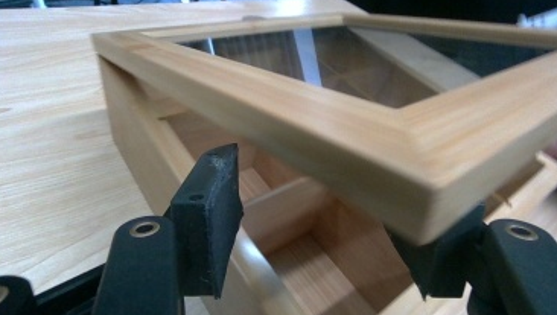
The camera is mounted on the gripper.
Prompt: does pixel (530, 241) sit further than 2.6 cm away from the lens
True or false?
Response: True.

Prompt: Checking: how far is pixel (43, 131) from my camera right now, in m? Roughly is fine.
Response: Around 0.25 m.

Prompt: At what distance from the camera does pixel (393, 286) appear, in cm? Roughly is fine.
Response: That's 18 cm.

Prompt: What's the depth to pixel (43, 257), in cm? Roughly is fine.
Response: It's roughly 19 cm from the lens.

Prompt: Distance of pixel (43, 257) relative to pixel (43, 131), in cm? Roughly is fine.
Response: Estimated: 11 cm.

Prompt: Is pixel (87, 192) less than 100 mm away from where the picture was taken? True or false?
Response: False.

